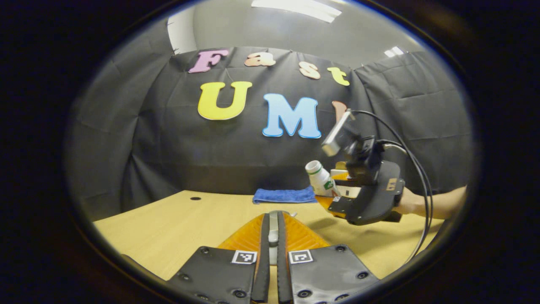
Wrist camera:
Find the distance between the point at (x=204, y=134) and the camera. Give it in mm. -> About 728 millimeters
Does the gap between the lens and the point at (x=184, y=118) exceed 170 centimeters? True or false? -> False
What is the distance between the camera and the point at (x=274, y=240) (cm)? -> About 7.8 centimeters
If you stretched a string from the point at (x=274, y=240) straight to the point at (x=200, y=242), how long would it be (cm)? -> About 29.6 centimeters
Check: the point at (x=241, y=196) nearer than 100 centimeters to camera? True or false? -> True
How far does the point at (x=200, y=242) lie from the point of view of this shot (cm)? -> About 23.6 centimeters
